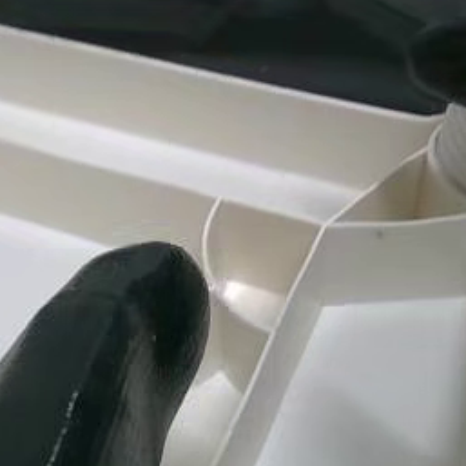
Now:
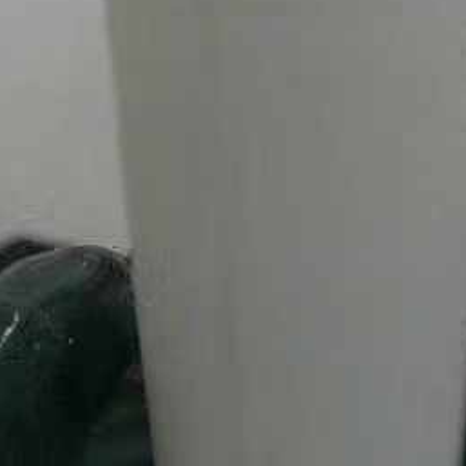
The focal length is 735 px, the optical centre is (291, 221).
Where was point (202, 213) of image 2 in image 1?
moved
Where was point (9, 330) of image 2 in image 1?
on the gripper
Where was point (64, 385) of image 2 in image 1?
on the gripper
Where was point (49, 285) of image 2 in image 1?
on the gripper
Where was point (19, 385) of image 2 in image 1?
on the gripper
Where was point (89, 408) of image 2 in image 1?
on the gripper
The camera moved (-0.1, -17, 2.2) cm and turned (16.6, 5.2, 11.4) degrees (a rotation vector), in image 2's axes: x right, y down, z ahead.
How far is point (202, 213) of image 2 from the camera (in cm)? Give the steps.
In image 1: it moved, so can't triangulate
Estimated depth ~ 6.9 cm
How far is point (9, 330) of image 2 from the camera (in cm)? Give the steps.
In image 1: it moves with the camera, so can't triangulate
Estimated depth ~ 7.1 cm
